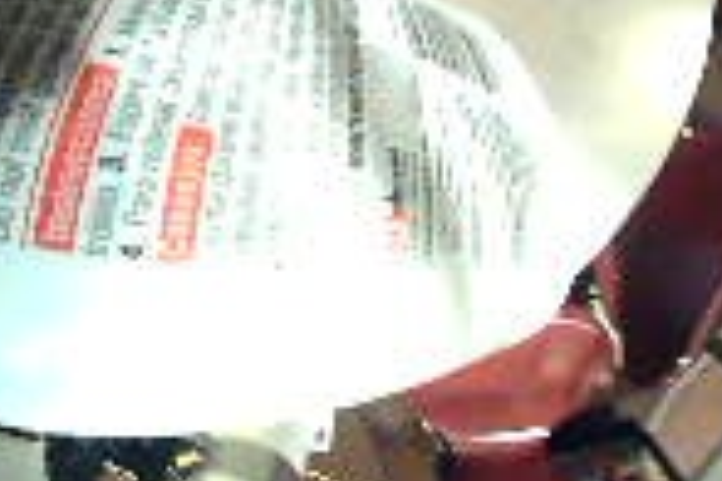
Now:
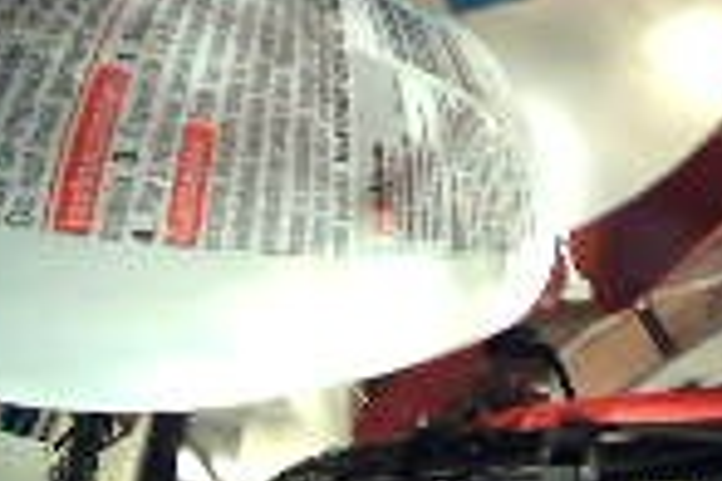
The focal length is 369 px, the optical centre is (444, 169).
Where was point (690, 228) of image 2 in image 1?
[716, 248]
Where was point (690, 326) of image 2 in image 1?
out of view
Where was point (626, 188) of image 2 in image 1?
[595, 229]
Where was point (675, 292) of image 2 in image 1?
out of view
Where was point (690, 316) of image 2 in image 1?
out of view
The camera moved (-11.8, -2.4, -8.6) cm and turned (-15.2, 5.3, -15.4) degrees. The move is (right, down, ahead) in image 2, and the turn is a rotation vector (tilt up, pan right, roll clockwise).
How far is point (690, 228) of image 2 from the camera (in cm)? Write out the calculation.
Same point in image 1: (716, 248)
Lens distortion: too large to triangulate
Estimated depth ≈ 49.7 cm
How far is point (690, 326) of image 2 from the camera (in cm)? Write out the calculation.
Same point in image 1: out of view, so can't triangulate
Estimated depth ≈ 198.2 cm
